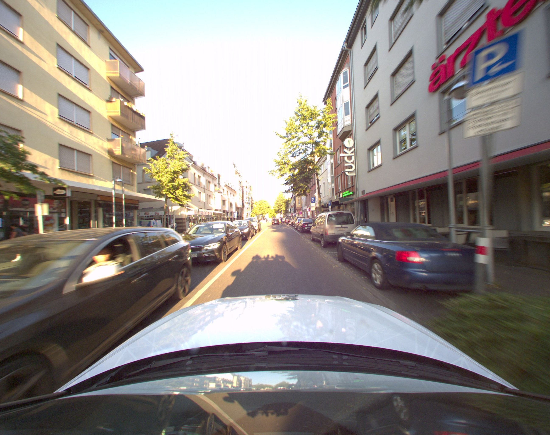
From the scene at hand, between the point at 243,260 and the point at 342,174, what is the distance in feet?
55.6

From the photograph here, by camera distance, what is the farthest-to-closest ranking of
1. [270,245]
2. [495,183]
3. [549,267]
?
[270,245] > [495,183] > [549,267]

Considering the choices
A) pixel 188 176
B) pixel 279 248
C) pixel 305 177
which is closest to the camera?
pixel 279 248

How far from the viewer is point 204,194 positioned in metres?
36.9

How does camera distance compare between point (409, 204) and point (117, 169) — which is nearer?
point (409, 204)

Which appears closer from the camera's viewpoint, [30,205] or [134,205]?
[30,205]

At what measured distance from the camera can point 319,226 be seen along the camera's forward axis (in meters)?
10.6

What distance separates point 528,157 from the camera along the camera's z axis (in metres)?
3.84

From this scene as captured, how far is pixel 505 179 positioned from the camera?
598cm

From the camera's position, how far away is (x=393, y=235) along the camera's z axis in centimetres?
440

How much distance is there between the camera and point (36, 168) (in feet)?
23.6

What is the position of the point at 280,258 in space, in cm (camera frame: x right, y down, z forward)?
(7, 155, 771)

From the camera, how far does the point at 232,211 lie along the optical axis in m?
58.0

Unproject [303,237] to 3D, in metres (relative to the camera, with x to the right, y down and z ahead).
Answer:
(1.87, 1.57, 15.49)

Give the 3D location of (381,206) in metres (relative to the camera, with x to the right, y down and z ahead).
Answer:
(6.64, -0.64, 13.32)

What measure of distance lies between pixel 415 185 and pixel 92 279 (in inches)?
332

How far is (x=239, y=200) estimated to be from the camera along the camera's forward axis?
66018mm

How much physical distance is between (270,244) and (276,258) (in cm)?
430

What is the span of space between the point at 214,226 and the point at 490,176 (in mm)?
9589

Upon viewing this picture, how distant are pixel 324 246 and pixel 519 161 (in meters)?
7.07

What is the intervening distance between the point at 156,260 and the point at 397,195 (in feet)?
38.3

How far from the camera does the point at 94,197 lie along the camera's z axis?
14.4 metres

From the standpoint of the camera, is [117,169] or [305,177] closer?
[305,177]
